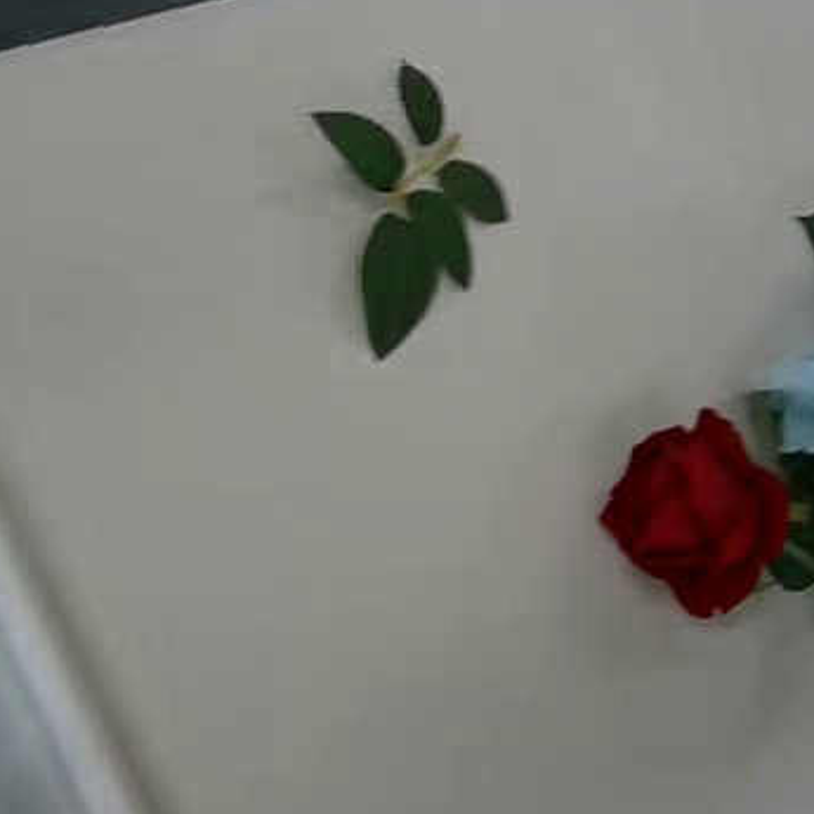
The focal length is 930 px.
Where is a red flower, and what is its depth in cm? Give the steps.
Location: (701, 515)
Endpoints: (637, 448), (760, 572)
Size in the image = sqrt((760 - 637)^2 + (572 - 448)^2) = 175 px
Real size: about 8.1 cm
Distance from the camera = focal length * real size / size in the image = 930 * 8.1 / 175 = 43.0 cm
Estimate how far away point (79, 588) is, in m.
0.381
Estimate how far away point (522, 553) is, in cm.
44.7
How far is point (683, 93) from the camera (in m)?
0.576
